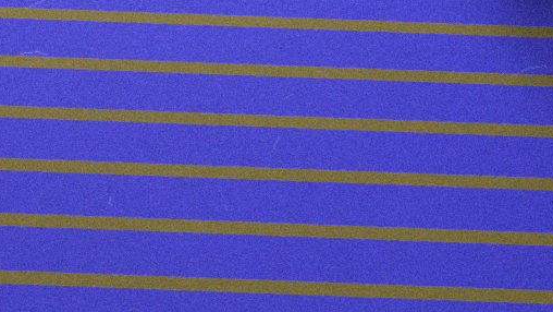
Give me the range from the camera to the spot at pixel <547, 198>. (Unit: inches) Number only. Answer: 27
Kindly provide the distance between the spot at pixel <453, 296> and the spot at pixel <422, 124>. (Unit: inches) Number only. Answer: 4
Give an estimate of the distance between the spot at pixel <271, 95> and the spot at pixel <547, 198>. (Unit: inches) Number only. Answer: 6
How far from the camera would you say the spot at pixel <453, 296> is, in inches? Number only. Answer: 26
How far does the spot at pixel <422, 124> lie from the point of view of this shot, in inches? Number only. Answer: 28
I'd like the distance from the camera to the spot at pixel <228, 52>. (Unit: inches) Number only. Answer: 29
